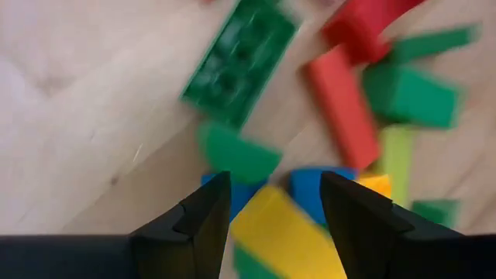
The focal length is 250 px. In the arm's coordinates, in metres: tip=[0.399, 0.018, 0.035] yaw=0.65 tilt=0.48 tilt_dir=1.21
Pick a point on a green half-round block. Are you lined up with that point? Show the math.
Green half-round block: at (236, 155)
Spot straight below the gripper: (259, 178)
Gap right in the picture ≈ -0.011 m
Gap up in the picture ≈ 0.012 m
Picture right, in the arm's axes = (cos(yaw), sin(yaw)) = (cos(0.65), sin(0.65)) = (0.796, 0.605)
Picture up, in the arm's axes = (-sin(yaw), cos(yaw)) = (-0.605, 0.796)
Move = gap right × picture right + gap up × picture up = -0.011 × (0.796, 0.605) + 0.012 × (-0.605, 0.796) = (-0.016, 0.003) m
New position = tip + move = (0.399, 0.018) + (-0.016, 0.003) = (0.383, 0.021) m
Distance to move = √((-0.016)² + 0.003²) = 0.016 m
Lined up (within 0.02 m)? 0.016 < 0.02, so yes
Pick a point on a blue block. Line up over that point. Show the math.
Blue block: at (305, 177)
Spot straight below the gripper: (259, 178)
Gap right in the picture ≈ 0.032 m
Gap up in the picture ≈ -0.004 m
Picture right, in the arm's axes = (cos(yaw), sin(yaw)) = (cos(0.65), sin(0.65)) = (0.796, 0.605)
Picture up, in the arm's axes = (-sin(yaw), cos(yaw)) = (-0.605, 0.796)
Move = gap right × picture right + gap up × picture up = 0.032 × (0.796, 0.605) + (-0.004) × (-0.605, 0.796) = (0.028, 0.016) m
New position = tip + move = (0.399, 0.018) + (0.028, 0.016) = (0.427, 0.034) m
Distance to move = √(0.028² + 0.016²) = 0.032 m
Lined up to begin with (within 0.02 m)? 0.032 ≥ 0.02, so no
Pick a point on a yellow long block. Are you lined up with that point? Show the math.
Yellow long block: at (376, 182)
Spot straight below the gripper: (259, 178)
Gap right in the picture ≈ 0.084 m
Gap up in the picture ≈ -0.012 m
Picture right, in the arm's axes = (cos(yaw), sin(yaw)) = (cos(0.65), sin(0.65)) = (0.796, 0.605)
Picture up, in the arm's axes = (-sin(yaw), cos(yaw)) = (-0.605, 0.796)
Move = gap right × picture right + gap up × picture up = 0.084 × (0.796, 0.605) + (-0.012) × (-0.605, 0.796) = (0.074, 0.041) m
New position = tip + move = (0.399, 0.018) + (0.074, 0.041) = (0.473, 0.059) m
Distance to move = √(0.074² + 0.041²) = 0.085 m
Lined up (within 0.02 m)? 0.085 ≥ 0.02, so no
